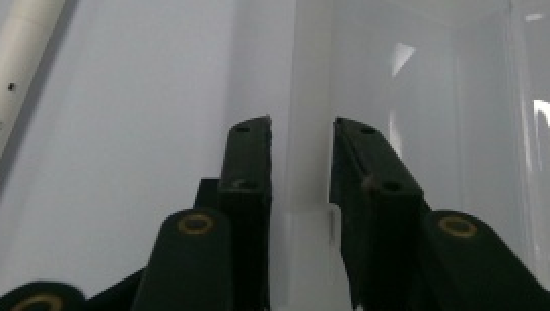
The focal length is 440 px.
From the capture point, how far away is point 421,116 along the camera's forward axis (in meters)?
0.140

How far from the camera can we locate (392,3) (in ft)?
0.495

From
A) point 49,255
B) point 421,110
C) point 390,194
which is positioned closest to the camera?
point 390,194

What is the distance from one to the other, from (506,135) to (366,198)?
0.094 metres

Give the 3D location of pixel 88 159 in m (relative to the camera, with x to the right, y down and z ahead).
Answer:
(-0.054, 0.001, 0.127)

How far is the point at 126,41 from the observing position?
0.136 metres

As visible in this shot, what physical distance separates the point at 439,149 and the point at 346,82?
3.6 centimetres

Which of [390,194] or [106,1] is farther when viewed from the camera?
[106,1]

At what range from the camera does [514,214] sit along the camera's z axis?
0.136 meters

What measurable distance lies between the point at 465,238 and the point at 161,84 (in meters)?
0.100

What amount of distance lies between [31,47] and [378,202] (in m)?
0.107

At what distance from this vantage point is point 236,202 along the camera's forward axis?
74 millimetres

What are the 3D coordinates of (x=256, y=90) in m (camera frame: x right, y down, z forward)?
(-0.006, -0.021, 0.141)

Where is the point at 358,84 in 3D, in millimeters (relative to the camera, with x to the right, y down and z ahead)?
(26, -22, 136)

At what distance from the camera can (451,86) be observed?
149mm

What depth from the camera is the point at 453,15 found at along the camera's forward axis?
6.21 inches

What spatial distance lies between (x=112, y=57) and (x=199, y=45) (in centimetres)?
2.8

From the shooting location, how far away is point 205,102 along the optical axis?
13.7 cm

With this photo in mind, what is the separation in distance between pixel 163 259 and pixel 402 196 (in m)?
0.037

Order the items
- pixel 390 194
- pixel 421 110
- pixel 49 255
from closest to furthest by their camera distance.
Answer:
pixel 390 194 → pixel 49 255 → pixel 421 110

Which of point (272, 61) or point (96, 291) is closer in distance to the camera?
point (96, 291)

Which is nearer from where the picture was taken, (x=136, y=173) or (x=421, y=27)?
(x=136, y=173)

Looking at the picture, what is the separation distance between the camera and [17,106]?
11.9 centimetres
